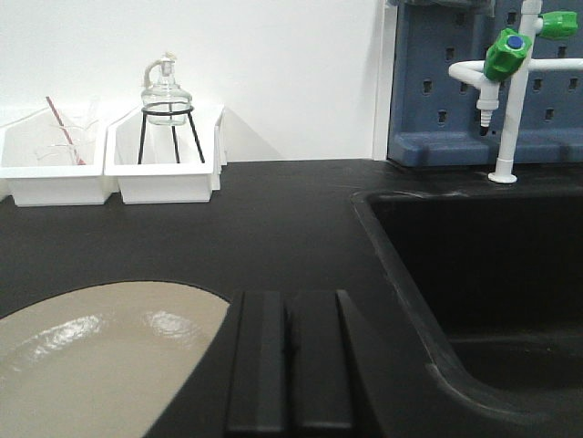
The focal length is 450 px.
How far is the spot at 138,364 away from the recessed sink seen at 492,292? A rough figure will do.
Straight line: 64 centimeters.
From the camera's point of view, which is nearer: the green-knobbed tap seen at 503,55 or the recessed sink seen at 492,292?
It looks like the green-knobbed tap is nearer.
How far is the green-knobbed tap seen at 503,55 to the spot at 36,369? A rough figure will do.
It's about 53 centimeters.
how far past the spot at 36,369 is the spot at 211,53, depth-wise
A rough figure will do.
Just about 49 centimeters.
